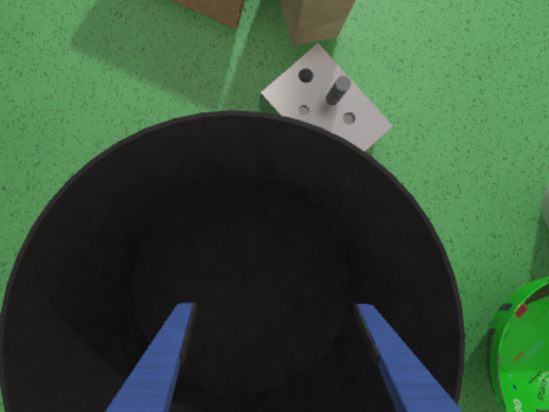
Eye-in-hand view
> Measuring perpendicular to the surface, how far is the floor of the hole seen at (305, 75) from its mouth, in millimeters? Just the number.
23
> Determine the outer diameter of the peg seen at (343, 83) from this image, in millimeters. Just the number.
11
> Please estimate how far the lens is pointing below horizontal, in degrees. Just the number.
86
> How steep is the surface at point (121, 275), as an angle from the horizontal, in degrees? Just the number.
85
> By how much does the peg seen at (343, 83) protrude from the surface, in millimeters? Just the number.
37
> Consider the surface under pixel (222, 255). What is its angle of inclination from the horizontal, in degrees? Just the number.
0
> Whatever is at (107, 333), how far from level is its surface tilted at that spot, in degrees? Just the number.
85
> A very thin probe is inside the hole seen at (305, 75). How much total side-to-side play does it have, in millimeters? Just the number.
13
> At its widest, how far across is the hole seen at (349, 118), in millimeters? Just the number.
10
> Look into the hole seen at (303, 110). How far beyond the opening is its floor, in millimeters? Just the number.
5
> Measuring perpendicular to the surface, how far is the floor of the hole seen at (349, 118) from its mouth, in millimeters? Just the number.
7
